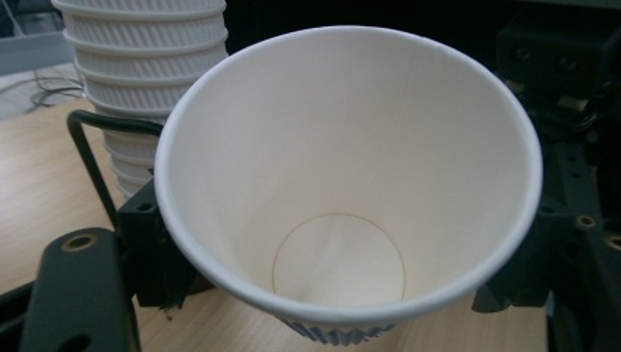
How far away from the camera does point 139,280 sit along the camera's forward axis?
7.6 cm

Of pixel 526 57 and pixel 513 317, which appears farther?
pixel 513 317

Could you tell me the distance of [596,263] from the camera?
0.204 ft

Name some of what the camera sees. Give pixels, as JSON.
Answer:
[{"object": "cup", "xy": [352, 182]}]

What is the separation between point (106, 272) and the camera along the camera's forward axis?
61mm

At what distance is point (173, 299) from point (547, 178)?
0.159 m

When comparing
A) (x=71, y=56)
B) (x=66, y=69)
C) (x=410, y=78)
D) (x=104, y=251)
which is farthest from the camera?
(x=66, y=69)

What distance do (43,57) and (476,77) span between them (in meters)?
1.993

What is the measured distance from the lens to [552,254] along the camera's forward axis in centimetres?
7.2

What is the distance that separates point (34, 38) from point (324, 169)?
1927 mm

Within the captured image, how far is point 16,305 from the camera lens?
0.063 metres

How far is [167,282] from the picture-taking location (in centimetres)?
7.7

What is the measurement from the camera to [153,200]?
0.243 ft

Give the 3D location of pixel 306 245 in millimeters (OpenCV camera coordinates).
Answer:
(-2, 30, 136)

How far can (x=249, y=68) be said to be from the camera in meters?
0.087

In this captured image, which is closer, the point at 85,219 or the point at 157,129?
the point at 157,129

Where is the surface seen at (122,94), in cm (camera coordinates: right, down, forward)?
(-9.1, -3.9, 15.3)
